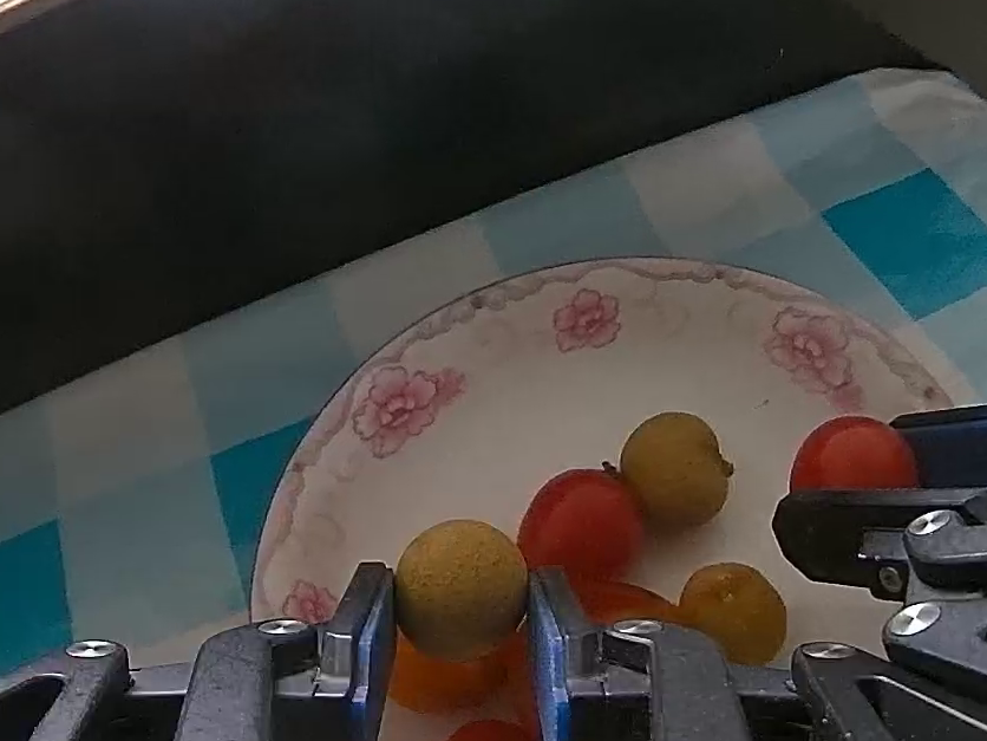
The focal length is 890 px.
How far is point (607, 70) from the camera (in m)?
0.28
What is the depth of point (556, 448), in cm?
24.5
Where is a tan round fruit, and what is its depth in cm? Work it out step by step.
Pixel: (462, 569)
Endpoints: (461, 520), (461, 660)
Size in pixels = 660 − 520 = 140 px
Real size ≈ 2.4 cm
Depth = focal length × real size ÷ size in pixels = 890 × 2.4 ÷ 140 = 15.3 cm
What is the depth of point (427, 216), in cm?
30.2
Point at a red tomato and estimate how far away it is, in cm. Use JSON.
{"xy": [849, 452], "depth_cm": 16.1}
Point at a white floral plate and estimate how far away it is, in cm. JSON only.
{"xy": [534, 377], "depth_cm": 25.4}
